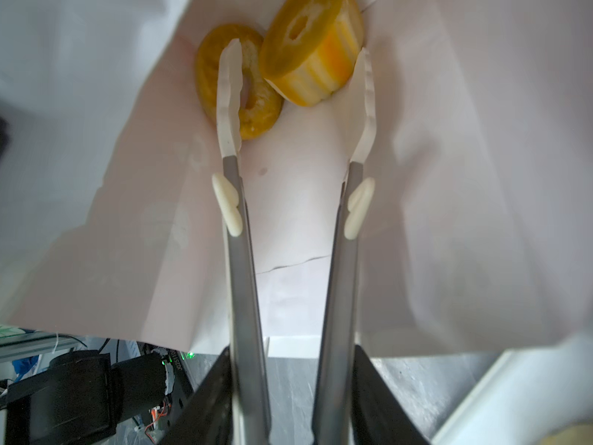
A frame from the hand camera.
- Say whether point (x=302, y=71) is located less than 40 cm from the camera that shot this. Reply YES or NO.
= YES
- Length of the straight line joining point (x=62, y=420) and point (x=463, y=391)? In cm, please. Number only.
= 34.7
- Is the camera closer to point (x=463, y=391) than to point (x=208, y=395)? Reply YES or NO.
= NO
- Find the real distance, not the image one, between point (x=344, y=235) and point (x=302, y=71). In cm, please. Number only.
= 12.5
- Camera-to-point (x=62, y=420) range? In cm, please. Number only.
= 23.9
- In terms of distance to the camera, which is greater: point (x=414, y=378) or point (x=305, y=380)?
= point (x=305, y=380)
